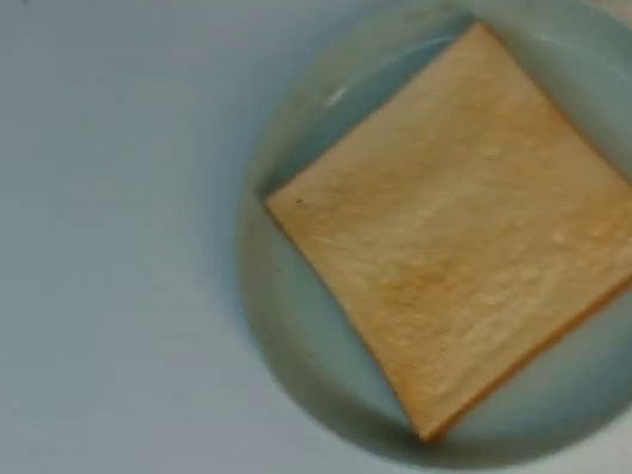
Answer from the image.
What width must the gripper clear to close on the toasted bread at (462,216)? 10.2 centimeters
